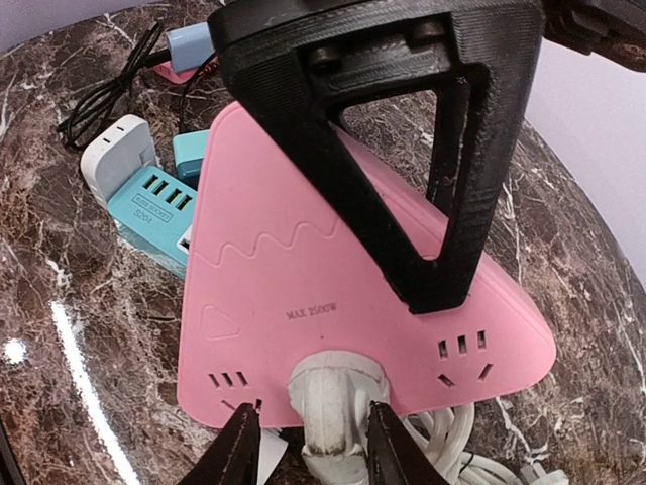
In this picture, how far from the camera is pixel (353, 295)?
About 9.6 cm.
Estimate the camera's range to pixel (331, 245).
About 9.2 cm.
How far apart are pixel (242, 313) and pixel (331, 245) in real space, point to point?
About 3.7 cm.
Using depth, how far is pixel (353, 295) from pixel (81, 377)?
About 19.4 cm.
